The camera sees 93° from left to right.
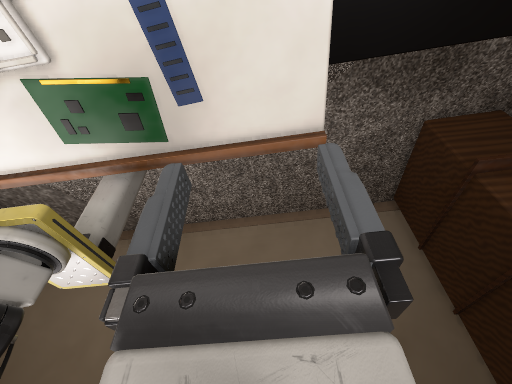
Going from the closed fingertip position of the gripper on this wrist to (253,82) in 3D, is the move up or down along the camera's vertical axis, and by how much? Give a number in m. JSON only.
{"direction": "up", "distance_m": 0.218}

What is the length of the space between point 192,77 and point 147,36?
0.101 m

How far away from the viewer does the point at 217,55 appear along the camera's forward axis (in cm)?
47.9

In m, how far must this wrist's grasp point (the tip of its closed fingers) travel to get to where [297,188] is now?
1.734

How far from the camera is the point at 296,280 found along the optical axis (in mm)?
65

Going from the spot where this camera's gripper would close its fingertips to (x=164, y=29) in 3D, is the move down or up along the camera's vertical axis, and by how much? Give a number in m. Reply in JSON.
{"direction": "up", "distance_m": 0.279}

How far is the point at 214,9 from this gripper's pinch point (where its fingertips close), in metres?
0.429

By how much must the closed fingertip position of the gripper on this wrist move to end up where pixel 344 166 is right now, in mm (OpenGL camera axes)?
(41, -3, 22)

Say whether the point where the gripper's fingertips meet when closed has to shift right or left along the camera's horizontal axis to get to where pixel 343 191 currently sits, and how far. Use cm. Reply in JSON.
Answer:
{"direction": "right", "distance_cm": 3.8}

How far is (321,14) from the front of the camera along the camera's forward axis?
1.428 ft

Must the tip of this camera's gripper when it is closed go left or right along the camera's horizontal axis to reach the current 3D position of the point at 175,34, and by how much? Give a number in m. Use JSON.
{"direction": "left", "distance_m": 0.145}

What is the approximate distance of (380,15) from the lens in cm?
51.5

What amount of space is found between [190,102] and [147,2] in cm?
18.2

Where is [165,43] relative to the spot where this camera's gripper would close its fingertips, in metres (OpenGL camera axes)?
(-0.166, 0.263, -0.326)

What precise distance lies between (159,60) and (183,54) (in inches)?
1.97

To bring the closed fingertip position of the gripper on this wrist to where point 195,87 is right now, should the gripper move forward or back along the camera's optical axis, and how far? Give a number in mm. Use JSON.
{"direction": "forward", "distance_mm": 390}

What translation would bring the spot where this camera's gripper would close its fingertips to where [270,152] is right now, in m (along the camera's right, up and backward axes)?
(0.040, 0.087, -0.495)

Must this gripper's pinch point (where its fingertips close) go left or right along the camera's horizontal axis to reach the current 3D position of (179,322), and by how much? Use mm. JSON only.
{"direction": "left", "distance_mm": 17}

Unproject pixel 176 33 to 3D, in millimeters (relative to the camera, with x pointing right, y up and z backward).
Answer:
(-145, 289, -447)

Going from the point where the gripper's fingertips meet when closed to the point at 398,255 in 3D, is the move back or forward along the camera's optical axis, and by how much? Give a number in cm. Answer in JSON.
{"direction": "back", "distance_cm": 5.4}
